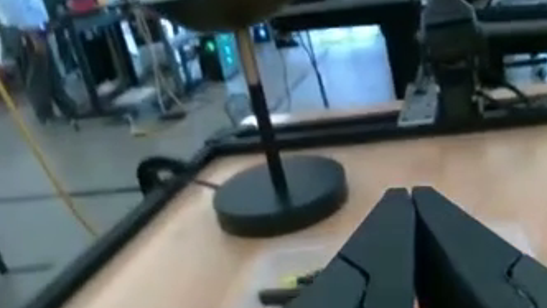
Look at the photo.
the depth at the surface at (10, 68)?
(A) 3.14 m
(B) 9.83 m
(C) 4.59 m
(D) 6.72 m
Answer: C
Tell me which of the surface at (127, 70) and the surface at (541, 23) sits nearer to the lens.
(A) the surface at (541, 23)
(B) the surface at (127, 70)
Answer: A
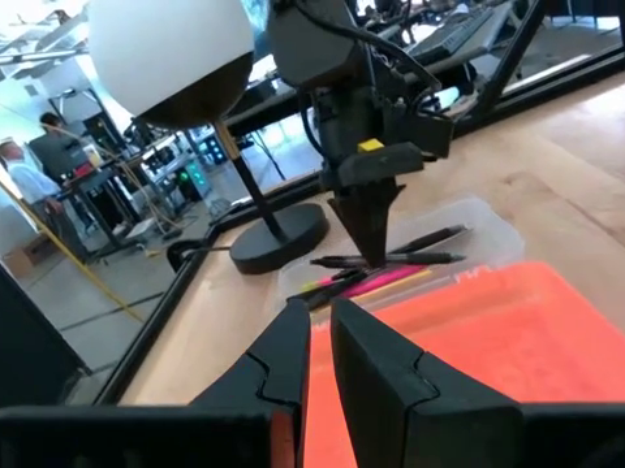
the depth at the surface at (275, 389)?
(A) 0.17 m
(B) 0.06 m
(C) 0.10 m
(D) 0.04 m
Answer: B
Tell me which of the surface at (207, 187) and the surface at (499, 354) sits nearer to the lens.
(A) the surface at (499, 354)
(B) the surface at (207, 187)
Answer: A
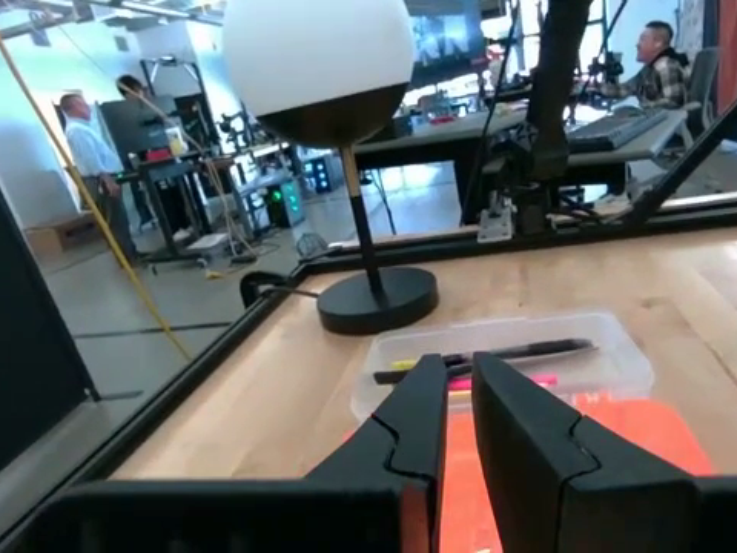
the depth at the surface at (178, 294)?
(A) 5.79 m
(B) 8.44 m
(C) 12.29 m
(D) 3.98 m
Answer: D
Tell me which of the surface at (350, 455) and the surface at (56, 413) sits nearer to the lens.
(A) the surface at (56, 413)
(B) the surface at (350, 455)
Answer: B
